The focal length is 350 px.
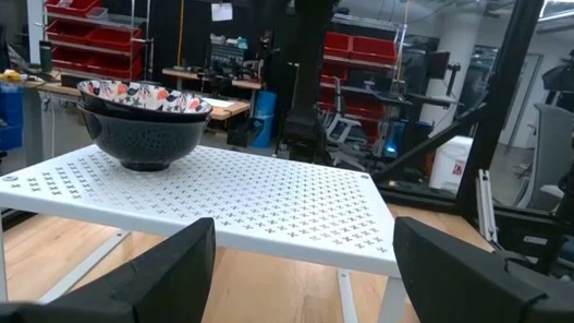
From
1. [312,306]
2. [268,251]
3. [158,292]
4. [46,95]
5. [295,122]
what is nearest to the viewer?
[158,292]

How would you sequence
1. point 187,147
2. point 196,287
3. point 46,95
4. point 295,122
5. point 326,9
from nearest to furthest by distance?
point 196,287 → point 187,147 → point 326,9 → point 295,122 → point 46,95

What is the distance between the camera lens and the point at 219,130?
299.8cm

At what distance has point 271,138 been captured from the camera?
3.395 meters

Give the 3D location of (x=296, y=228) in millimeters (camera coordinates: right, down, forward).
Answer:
(7, 49, 257)

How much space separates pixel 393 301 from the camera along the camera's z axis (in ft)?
0.805

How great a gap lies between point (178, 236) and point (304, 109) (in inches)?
24.88

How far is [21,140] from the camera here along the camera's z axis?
109.16 inches

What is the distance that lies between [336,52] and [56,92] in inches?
95.30

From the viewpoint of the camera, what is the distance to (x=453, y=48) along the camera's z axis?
11.824 feet

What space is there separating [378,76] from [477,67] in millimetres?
1038

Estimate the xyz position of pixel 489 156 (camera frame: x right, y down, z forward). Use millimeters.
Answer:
(415, -9, 734)

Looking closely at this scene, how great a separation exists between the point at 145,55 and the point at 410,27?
2.671 m

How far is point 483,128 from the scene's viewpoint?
2.377 feet

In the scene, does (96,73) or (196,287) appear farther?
(96,73)

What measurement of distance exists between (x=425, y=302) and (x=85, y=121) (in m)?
0.313

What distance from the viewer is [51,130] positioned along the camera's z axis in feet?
7.911

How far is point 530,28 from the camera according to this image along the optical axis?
2.215 feet

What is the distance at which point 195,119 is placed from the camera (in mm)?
308

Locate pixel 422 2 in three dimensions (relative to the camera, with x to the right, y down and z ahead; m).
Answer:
(1.325, -1.558, 3.552)

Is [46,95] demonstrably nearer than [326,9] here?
No

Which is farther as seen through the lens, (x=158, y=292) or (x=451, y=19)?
(x=451, y=19)

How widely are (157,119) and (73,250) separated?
0.247 metres
